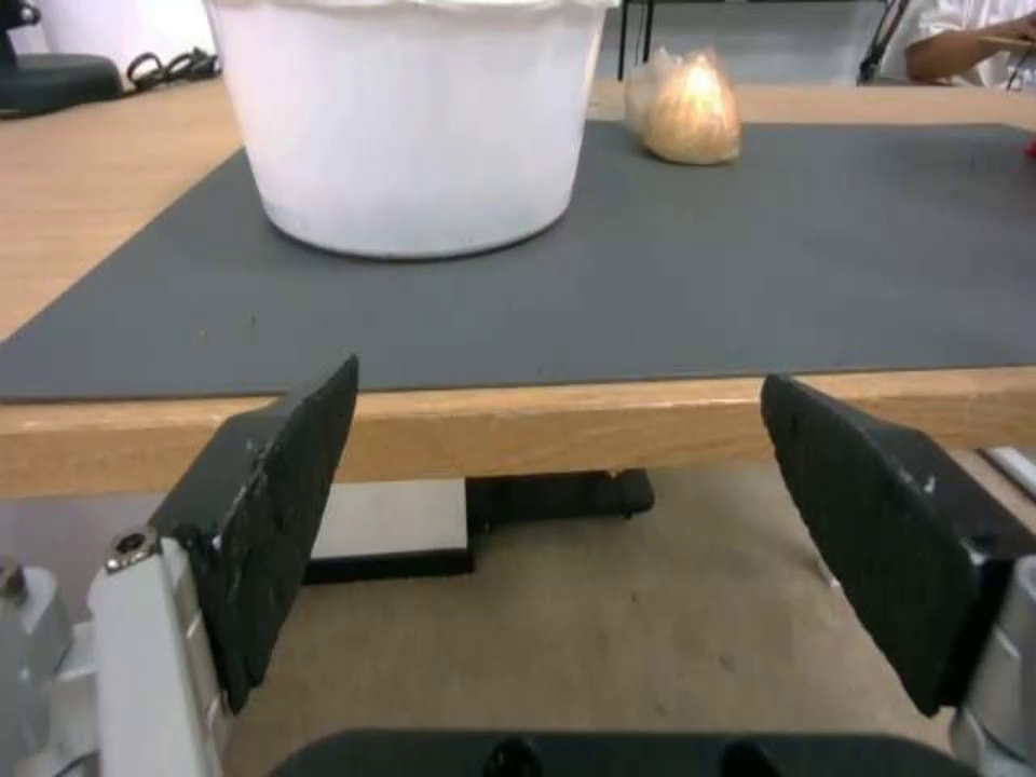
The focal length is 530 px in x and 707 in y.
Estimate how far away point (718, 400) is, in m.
0.203
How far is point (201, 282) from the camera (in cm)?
25.4
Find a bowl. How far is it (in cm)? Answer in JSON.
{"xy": [404, 118], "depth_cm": 23.5}
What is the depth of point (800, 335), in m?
0.239
